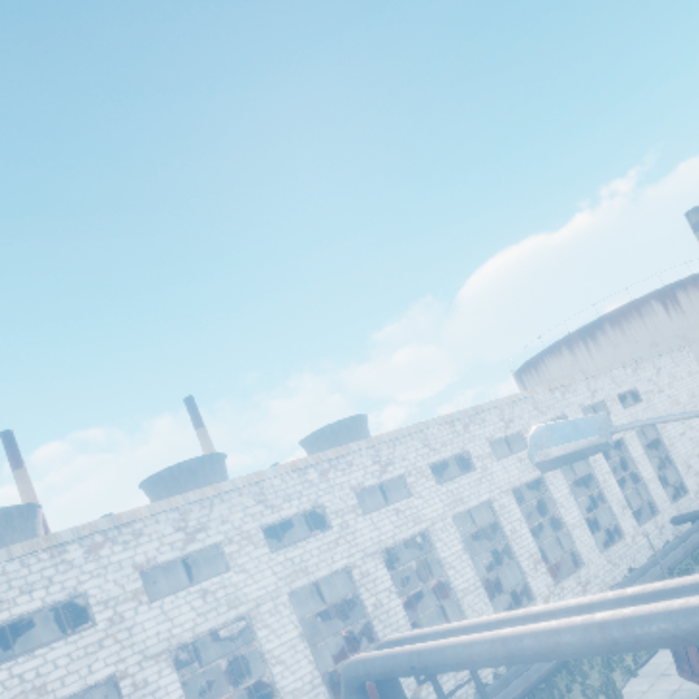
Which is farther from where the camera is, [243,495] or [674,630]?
[243,495]

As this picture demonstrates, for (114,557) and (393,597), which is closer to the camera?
(114,557)

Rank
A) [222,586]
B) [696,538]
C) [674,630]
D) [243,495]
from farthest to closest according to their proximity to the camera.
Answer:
[696,538] → [243,495] → [222,586] → [674,630]

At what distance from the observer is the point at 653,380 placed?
42573 mm

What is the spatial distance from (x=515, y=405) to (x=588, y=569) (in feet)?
30.2

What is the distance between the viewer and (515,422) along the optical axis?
105 feet

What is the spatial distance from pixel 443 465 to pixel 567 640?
151ft

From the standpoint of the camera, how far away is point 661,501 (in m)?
36.3

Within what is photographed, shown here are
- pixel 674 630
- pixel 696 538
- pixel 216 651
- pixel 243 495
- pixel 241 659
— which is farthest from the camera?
pixel 241 659

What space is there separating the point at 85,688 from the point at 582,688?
624 inches

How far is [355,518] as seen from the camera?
2361cm

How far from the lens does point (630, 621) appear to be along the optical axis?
7630mm

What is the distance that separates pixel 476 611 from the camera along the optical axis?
24.6 metres

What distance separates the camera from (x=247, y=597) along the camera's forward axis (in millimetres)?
19703

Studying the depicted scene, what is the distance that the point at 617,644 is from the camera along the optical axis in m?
7.73

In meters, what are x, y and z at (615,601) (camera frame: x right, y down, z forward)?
(4.05, 3.89, 8.80)

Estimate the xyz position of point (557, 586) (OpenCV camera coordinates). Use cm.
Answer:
(1002, 1157, 2797)

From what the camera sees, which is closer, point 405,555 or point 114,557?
point 114,557

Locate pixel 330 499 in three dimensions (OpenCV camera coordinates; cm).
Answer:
(-75, 606, 2342)

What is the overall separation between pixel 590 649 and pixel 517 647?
50.9 inches

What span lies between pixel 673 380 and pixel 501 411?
64.9ft

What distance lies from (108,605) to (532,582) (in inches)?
741

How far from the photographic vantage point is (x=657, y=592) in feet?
27.3
